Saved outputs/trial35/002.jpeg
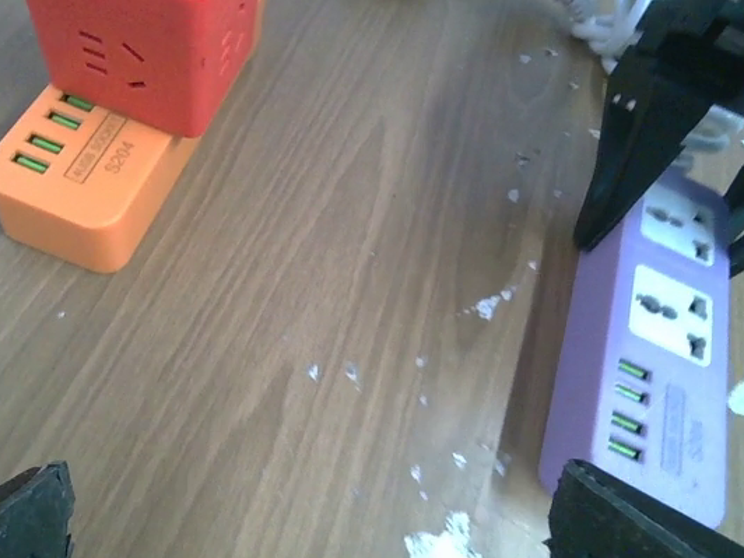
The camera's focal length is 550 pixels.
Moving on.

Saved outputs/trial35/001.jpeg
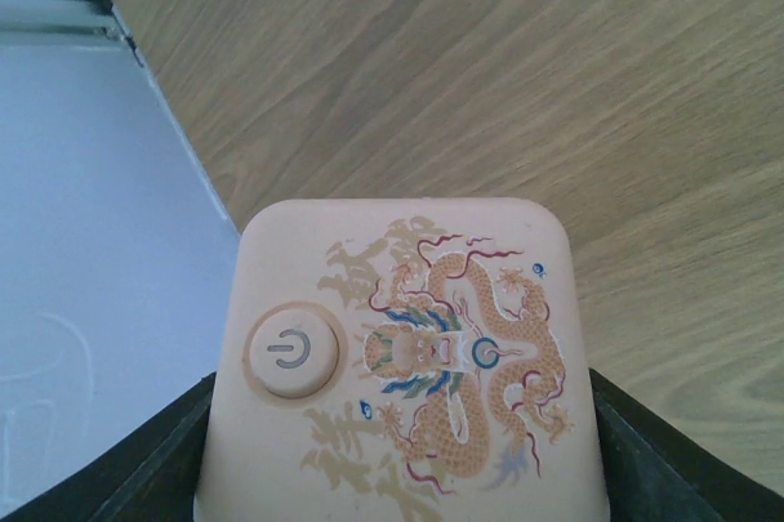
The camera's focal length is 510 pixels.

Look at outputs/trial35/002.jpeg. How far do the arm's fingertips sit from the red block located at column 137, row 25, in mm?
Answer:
142 millimeters from the fingertips.
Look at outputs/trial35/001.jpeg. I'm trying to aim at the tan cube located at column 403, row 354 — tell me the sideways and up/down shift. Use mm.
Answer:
Slide 0 millimeters to the left and 23 millimeters up.
